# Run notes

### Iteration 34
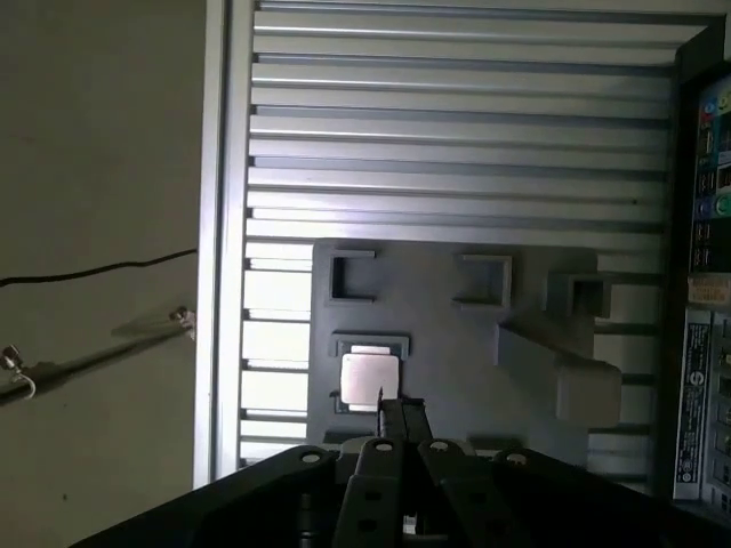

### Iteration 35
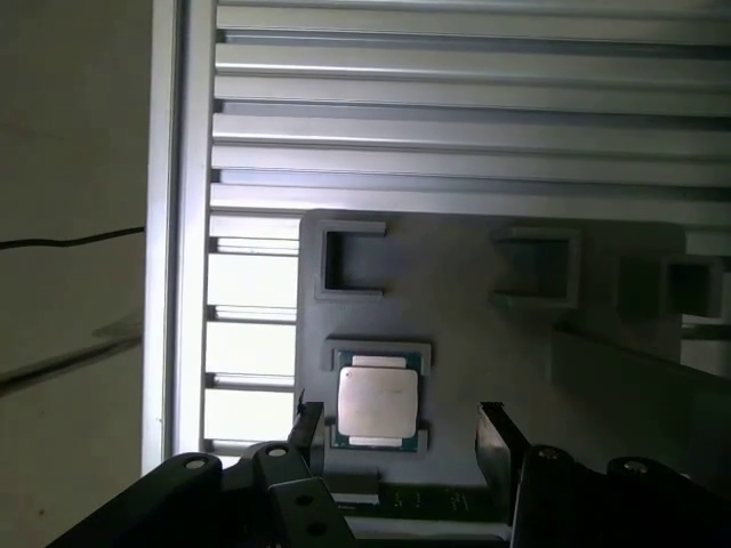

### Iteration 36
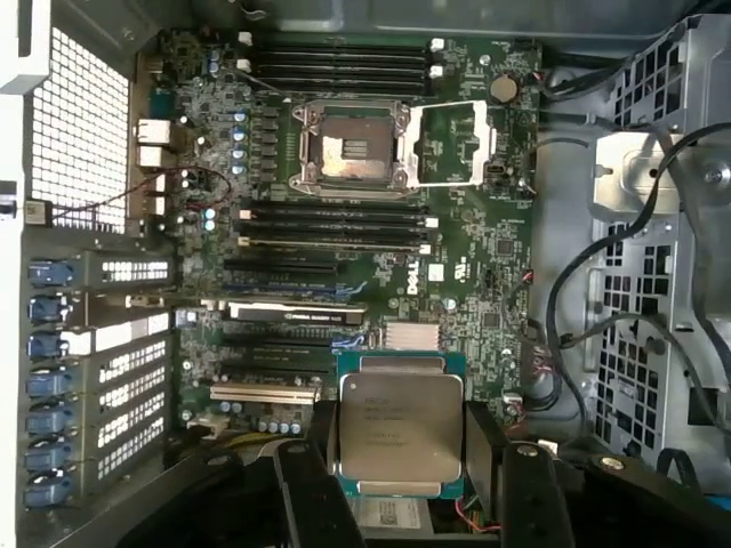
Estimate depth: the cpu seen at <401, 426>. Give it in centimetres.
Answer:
Maybe 15.7 centimeters.
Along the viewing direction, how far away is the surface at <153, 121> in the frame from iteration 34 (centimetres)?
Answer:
116.2 centimeters, roughly.
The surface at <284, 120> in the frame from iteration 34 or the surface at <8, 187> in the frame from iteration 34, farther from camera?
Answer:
The surface at <8, 187> in the frame from iteration 34 is deeper.
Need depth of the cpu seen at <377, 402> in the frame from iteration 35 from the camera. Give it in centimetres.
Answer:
Roughly 23.9 centimeters from the viewpoint.
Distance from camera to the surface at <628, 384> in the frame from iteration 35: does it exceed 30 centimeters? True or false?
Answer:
false
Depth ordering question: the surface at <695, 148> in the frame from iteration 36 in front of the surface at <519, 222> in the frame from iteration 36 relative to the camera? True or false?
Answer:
true
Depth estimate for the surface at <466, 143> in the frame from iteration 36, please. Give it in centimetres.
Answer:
Approximately 35.9 centimeters.
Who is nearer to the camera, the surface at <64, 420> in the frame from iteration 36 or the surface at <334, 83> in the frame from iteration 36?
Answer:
The surface at <64, 420> in the frame from iteration 36 sits closer.
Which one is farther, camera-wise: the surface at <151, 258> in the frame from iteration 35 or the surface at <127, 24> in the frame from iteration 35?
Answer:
The surface at <127, 24> in the frame from iteration 35 is the more distant one.
